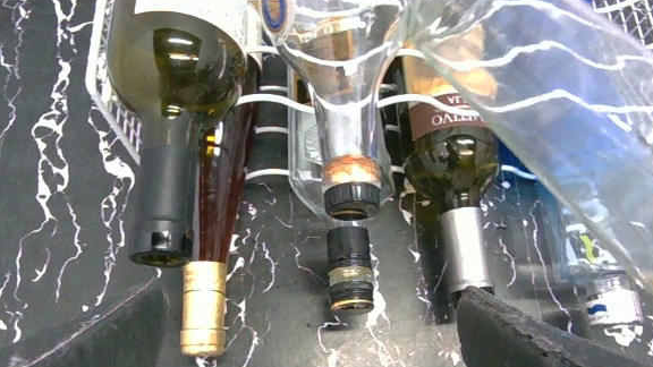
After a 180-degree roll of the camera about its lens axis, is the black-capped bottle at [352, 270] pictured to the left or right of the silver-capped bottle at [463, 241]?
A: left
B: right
B

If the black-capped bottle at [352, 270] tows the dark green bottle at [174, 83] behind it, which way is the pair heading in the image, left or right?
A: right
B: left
A

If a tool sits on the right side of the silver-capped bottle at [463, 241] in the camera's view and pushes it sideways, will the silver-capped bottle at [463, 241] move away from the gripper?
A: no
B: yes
A

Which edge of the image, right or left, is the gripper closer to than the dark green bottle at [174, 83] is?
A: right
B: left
A

